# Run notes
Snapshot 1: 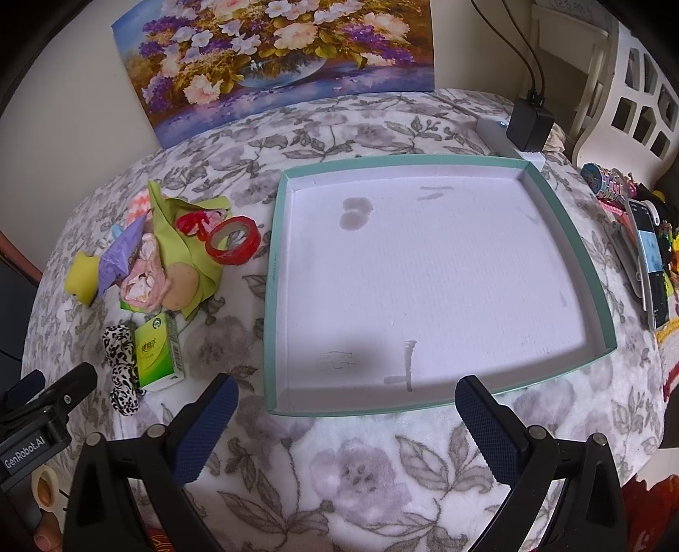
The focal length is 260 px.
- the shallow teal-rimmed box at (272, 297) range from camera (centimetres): 19.3
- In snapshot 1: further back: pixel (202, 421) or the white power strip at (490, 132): white power strip at (490, 132)
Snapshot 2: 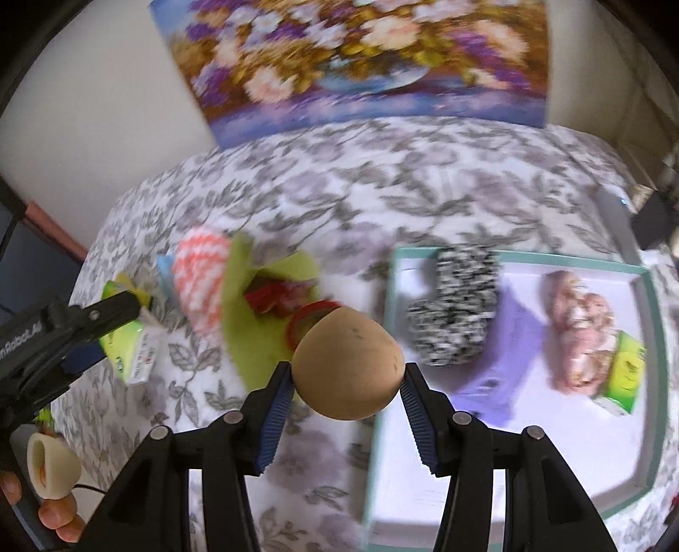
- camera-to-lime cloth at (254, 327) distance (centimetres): 21.5
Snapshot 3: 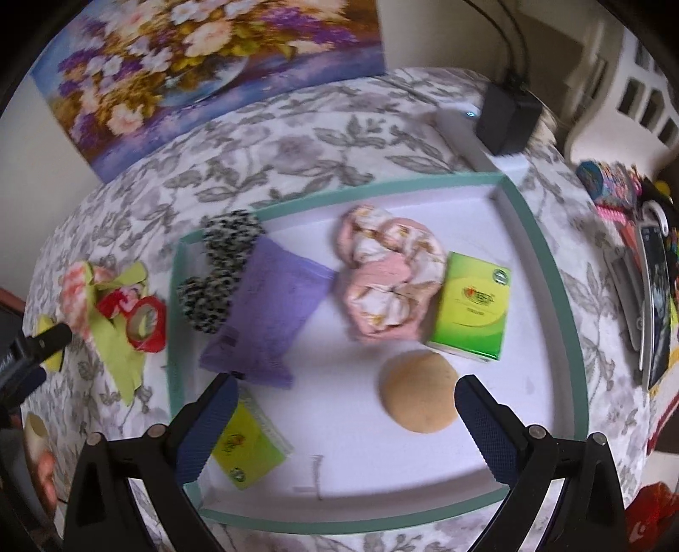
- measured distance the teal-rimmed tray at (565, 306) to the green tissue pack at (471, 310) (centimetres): 8.1
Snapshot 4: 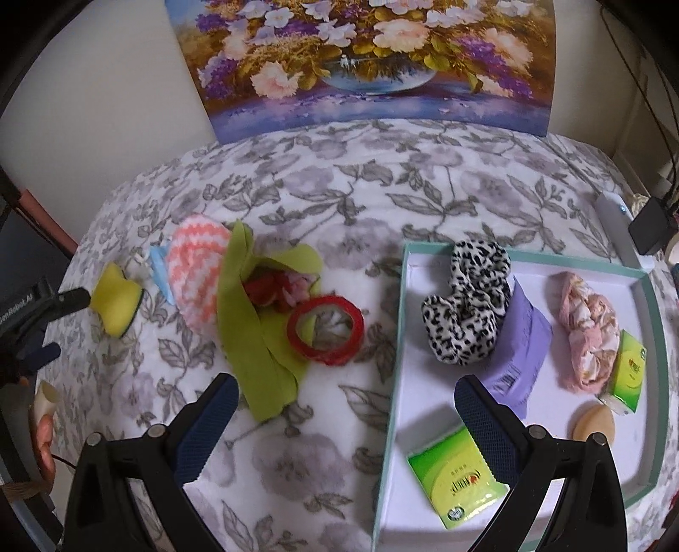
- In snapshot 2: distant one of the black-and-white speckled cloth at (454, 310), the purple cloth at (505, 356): black-and-white speckled cloth
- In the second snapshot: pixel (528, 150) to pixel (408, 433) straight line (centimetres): 37.8
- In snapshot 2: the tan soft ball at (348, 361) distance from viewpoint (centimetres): 10.2
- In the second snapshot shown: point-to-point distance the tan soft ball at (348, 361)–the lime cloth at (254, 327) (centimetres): 13.8
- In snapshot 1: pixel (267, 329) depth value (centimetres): 18.0
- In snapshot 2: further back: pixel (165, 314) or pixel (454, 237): pixel (165, 314)
